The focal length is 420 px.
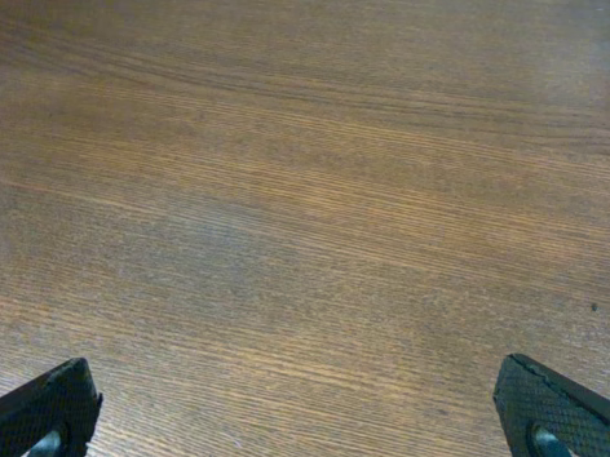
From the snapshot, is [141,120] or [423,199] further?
[141,120]

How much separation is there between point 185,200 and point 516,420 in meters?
0.218

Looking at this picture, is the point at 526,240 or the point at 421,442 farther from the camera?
the point at 526,240

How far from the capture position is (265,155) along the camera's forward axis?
274 mm

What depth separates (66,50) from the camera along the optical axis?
0.330 metres

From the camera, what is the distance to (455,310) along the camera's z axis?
222 millimetres

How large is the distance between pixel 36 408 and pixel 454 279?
20.3 cm

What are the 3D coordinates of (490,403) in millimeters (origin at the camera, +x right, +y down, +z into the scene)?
(89, 84, 201)

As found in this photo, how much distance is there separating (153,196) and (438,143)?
0.186 m

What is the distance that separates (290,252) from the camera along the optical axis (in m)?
0.242

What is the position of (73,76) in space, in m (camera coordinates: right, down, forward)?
(-0.177, -0.116, 0.316)

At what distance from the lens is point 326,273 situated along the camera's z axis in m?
0.235

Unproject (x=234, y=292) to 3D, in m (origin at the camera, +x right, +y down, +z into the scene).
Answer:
(-0.039, 0.035, 0.232)

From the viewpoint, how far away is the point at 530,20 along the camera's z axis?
12.69 inches

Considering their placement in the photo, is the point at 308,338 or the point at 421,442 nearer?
the point at 421,442

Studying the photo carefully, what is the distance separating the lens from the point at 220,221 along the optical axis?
25.3cm

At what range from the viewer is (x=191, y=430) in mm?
201

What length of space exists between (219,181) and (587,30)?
11.64 inches

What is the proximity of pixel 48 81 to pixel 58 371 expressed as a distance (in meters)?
0.307

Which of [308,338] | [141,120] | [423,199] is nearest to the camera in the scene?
[308,338]

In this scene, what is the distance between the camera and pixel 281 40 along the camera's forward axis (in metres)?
0.324

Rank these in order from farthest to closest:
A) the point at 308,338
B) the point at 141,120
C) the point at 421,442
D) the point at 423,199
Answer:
the point at 141,120 → the point at 423,199 → the point at 308,338 → the point at 421,442

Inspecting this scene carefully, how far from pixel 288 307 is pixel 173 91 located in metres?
0.184
